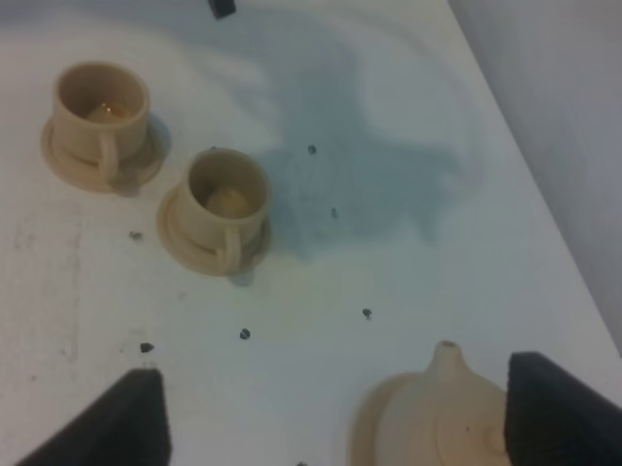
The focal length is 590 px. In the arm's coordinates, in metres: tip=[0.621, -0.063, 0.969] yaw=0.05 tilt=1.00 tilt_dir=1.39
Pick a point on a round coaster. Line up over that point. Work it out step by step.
Round coaster: pixel (139, 169)
Spot straight below the gripper: below the image
Offset right in the image ≈ -0.035 m
Offset up in the image ≈ 0.203 m
Image right, in the arm's axes = (cos(yaw), sin(yaw)) = (cos(0.05), sin(0.05)) = (0.999, 0.050)
Image up, in the arm's axes = (-sin(yaw), cos(yaw)) = (-0.050, 0.999)
Move = offset right · image right + offset up · image up = -0.035 · (0.999, 0.050) + 0.203 · (-0.050, 0.999) = (-0.045, 0.201) m
Goal = tip + move = (0.621, -0.063) + (-0.045, 0.201) = (0.576, 0.138) m
Distance to move = √((-0.045)² + 0.201²) = 0.206 m
Lined up to begin with (within 0.02 m)? 0.206 ≥ 0.02, so no
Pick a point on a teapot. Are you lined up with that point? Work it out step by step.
Teapot: pixel (443, 419)
Spot straight below the gripper: below the image
Offset right in the image ≈ 0.124 m
Offset up in the image ≈ 0.040 m
Image right, in the arm's axes = (cos(yaw), sin(yaw)) = (cos(0.05), sin(0.05)) = (0.999, 0.050)
Image up, in the arm's axes = (-sin(yaw), cos(yaw)) = (-0.050, 0.999)
Move = offset right · image right + offset up · image up = 0.124 · (0.999, 0.050) + 0.040 · (-0.050, 0.999) = (0.122, 0.046) m
Goal = tip + move = (0.621, -0.063) + (0.122, 0.046) = (0.743, -0.017) m
Distance to move = √(0.122² + 0.046²) = 0.130 m
Lined up (within 0.02 m)? 0.130 ≥ 0.02, so no
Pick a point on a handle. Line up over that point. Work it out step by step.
Handle: pixel (109, 162)
Spot straight below the gripper: below the image
Offset right in the image ≈ -0.053 m
Offset up in the image ≈ 0.188 m
Image right, in the arm's axes = (cos(yaw), sin(yaw)) = (cos(0.05), sin(0.05)) = (0.999, 0.050)
Image up, in the arm's axes = (-sin(yaw), cos(yaw)) = (-0.050, 0.999)
Move = offset right · image right + offset up · image up = -0.053 · (0.999, 0.050) + 0.188 · (-0.050, 0.999) = (-0.062, 0.185) m
Goal = tip + move = (0.621, -0.063) + (-0.062, 0.185) = (0.559, 0.122) m
Distance to move = √((-0.062)² + 0.185²) = 0.195 m
Lined up to begin with (within 0.02 m)? 0.195 ≥ 0.02, so no
